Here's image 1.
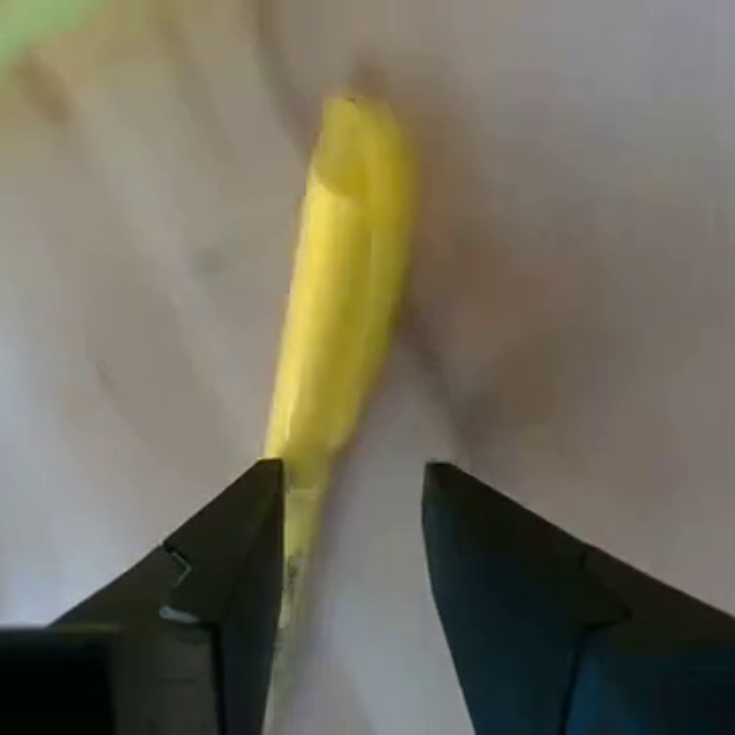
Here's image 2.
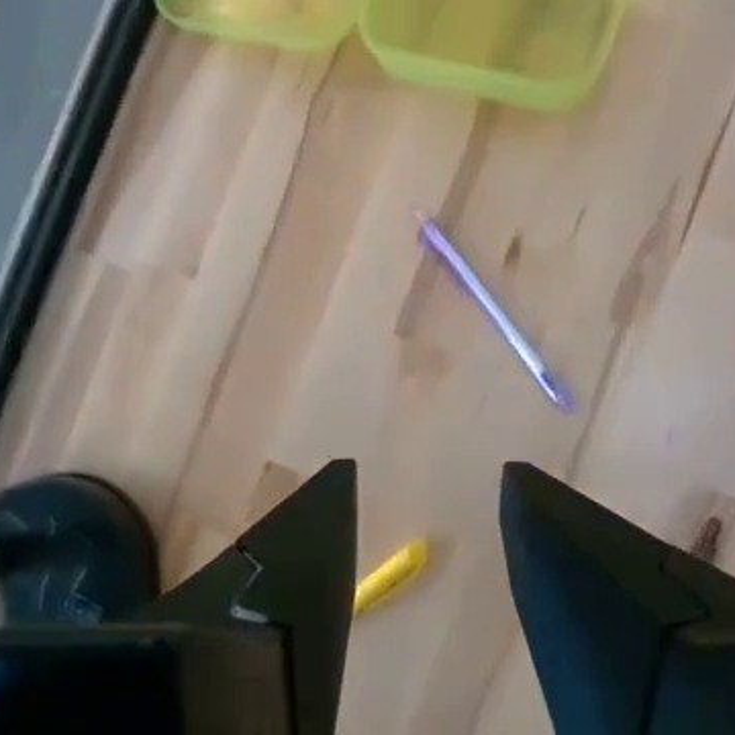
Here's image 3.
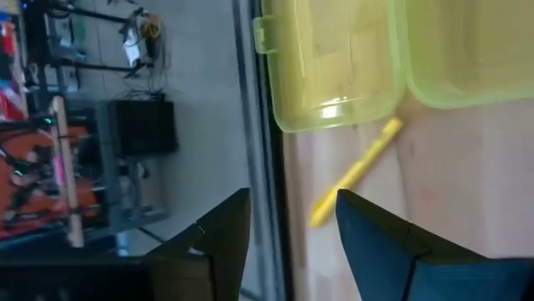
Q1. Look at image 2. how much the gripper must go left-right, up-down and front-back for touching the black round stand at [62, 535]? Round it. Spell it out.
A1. Left: eight inches, down: seven inches, forward: nine inches.

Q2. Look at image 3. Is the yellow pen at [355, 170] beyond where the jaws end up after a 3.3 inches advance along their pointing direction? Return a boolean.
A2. True

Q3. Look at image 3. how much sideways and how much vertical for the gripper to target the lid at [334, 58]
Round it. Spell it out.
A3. Right: two inches, up: two inches.

